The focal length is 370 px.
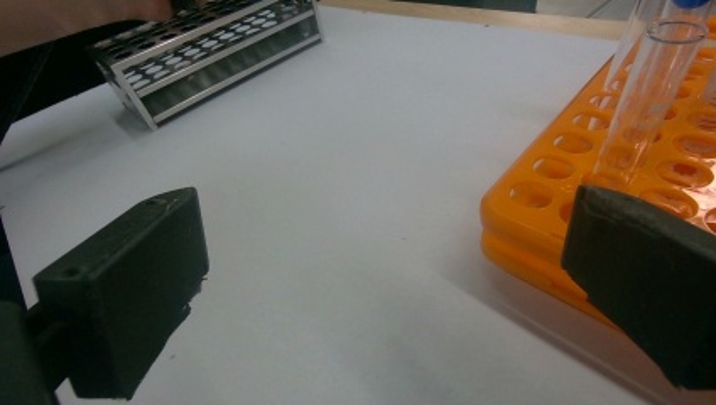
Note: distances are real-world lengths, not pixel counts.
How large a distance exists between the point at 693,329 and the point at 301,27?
0.482 m

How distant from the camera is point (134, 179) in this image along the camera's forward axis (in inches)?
12.84

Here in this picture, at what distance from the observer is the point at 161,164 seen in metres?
0.337

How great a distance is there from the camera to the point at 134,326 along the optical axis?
0.063 m

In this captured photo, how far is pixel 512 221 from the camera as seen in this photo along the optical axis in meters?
0.157

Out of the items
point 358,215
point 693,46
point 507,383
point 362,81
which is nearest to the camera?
point 693,46

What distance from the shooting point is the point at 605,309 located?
0.078 meters

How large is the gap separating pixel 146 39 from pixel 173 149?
13.1cm

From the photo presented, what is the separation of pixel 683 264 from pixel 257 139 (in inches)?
12.60

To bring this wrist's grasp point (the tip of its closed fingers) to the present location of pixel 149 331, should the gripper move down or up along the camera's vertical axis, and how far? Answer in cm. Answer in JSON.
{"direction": "down", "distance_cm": 1.7}

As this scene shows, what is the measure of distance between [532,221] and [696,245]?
0.095 metres

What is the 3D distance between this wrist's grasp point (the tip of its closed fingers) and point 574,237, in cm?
5.0

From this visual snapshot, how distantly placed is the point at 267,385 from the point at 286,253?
3.12 inches

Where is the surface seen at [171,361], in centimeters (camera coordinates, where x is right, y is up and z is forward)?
(-9.8, -8.4, 19.1)

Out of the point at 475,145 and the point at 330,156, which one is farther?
the point at 330,156

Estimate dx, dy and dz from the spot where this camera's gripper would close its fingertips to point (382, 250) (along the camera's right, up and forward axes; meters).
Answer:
(0.006, -0.022, 0.107)

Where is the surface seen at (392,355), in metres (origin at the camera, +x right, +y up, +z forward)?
(0.017, -0.072, 0.173)

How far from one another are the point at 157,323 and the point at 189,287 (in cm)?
1.1

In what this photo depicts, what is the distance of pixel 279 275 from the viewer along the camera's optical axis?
0.219 metres

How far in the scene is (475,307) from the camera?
0.597 feet

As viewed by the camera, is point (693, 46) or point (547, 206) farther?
point (547, 206)

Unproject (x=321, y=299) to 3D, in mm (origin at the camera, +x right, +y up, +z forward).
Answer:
(-20, -54, 202)

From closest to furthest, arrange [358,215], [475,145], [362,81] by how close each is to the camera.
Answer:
[358,215], [475,145], [362,81]

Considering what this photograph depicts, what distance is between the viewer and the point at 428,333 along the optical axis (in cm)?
17.7

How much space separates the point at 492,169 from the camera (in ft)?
0.823

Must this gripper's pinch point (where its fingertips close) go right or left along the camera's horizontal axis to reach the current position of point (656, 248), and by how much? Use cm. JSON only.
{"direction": "right", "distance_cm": 4.5}

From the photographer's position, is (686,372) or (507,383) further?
(507,383)
